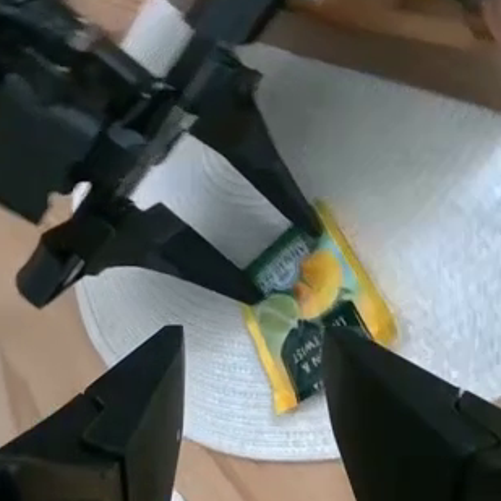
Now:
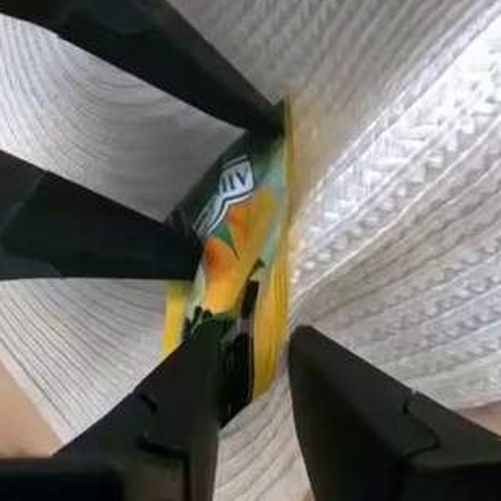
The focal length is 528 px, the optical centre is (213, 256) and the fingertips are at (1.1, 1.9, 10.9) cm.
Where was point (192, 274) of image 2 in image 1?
[256, 300]
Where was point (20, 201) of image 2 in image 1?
[174, 232]
